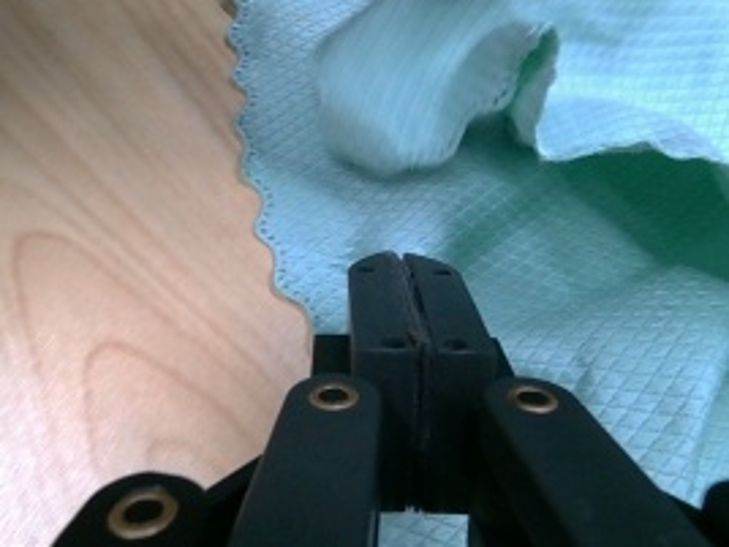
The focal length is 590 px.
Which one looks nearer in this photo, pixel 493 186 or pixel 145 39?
pixel 493 186

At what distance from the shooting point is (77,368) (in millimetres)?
105

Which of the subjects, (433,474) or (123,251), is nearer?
(433,474)

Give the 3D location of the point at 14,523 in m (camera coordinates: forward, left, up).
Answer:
(0.093, 0.057, -0.041)

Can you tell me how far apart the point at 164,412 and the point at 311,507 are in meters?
0.058

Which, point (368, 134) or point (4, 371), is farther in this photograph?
point (368, 134)

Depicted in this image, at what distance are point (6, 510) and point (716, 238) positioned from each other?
0.478ft

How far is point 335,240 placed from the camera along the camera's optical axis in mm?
116

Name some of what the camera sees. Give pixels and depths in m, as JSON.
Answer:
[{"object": "cloth", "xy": [616, 232], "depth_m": 0.116}]

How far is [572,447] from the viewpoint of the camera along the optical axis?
6.2 cm

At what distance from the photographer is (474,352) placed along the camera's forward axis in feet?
0.250

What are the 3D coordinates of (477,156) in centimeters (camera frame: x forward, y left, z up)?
(13.4, -2.5, 2.6)

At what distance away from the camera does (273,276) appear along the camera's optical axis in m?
0.118

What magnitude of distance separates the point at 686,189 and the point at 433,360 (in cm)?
8.1

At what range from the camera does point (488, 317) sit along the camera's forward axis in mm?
101

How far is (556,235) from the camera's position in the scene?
0.111 metres

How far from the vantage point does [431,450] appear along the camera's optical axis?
77 millimetres

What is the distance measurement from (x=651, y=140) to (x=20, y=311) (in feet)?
0.415
